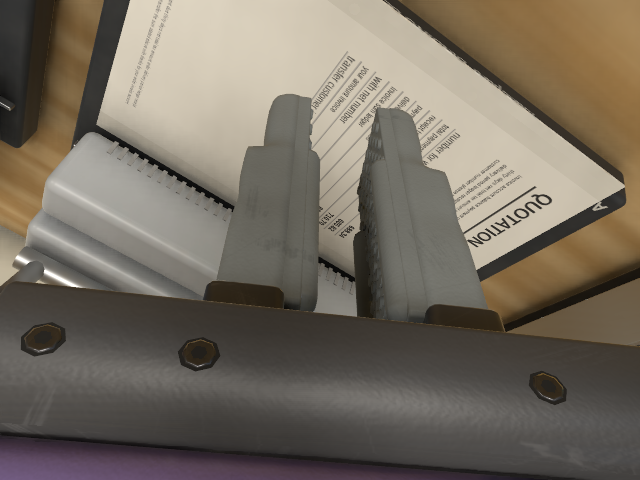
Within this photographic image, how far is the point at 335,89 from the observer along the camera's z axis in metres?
0.313

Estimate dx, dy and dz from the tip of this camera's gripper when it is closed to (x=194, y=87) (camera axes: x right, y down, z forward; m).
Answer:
(-0.087, -0.072, 0.190)

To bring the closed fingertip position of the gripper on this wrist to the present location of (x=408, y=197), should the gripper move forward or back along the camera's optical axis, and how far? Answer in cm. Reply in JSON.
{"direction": "back", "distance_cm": 4.1}

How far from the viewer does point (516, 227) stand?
357mm

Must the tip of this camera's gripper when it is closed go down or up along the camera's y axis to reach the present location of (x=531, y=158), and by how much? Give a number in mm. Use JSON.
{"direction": "up", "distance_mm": 21}

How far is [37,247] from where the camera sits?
15.33 inches

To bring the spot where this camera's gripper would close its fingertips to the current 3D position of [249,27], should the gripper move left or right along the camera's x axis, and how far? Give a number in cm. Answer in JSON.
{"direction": "left", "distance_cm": 4.5}

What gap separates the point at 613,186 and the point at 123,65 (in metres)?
0.316

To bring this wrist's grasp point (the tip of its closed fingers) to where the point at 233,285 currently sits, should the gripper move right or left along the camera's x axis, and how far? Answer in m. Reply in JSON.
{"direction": "left", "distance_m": 0.018}

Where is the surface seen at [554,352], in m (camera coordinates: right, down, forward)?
(0.031, 0.015, 0.070)

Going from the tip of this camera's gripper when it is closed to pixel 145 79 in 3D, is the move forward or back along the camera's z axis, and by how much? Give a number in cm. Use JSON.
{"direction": "forward", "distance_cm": 19.6}

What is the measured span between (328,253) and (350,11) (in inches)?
8.27

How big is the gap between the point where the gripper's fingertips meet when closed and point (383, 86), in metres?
0.166

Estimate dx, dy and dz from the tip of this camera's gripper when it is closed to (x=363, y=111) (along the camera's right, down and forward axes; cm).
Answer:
(2.2, -5.1, 16.8)

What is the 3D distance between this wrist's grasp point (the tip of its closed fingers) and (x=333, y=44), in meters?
0.162

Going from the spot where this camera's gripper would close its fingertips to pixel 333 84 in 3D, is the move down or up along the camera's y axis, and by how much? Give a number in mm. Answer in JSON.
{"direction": "up", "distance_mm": 65}

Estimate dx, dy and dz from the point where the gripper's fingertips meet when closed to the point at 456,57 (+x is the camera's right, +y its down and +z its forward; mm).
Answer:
(68, -70, 127)

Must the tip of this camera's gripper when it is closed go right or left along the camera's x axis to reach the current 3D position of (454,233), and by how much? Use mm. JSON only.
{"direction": "right", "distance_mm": 22}

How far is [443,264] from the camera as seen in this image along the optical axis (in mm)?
95
